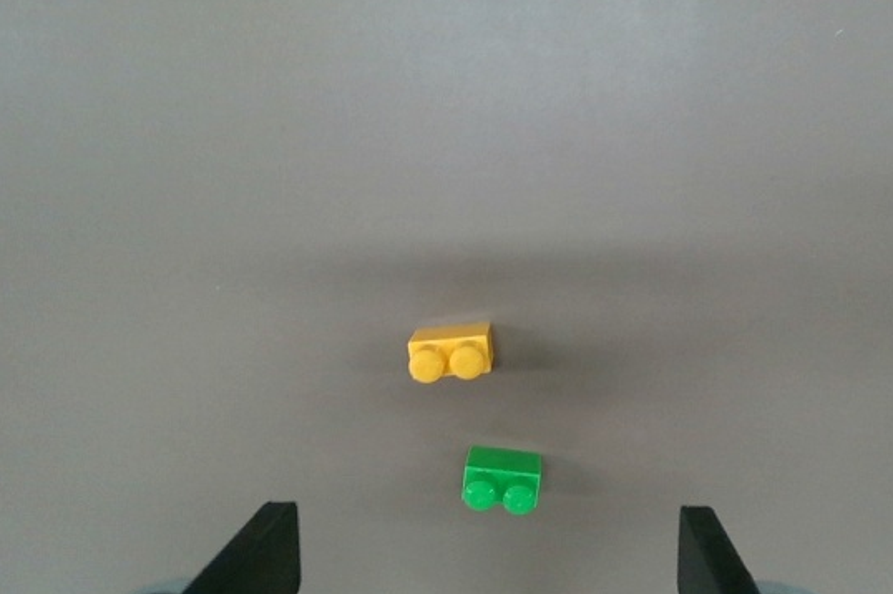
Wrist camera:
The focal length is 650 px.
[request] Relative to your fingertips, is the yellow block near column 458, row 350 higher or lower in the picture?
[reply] The yellow block near column 458, row 350 is higher in the picture.
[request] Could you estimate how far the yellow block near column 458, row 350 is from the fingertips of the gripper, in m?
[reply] My estimate: 0.332 metres.
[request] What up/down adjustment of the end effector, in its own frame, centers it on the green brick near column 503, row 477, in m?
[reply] The gripper should go 0.133 metres down.
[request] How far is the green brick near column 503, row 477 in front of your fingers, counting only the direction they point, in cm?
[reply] Looks like 34.9 centimetres.
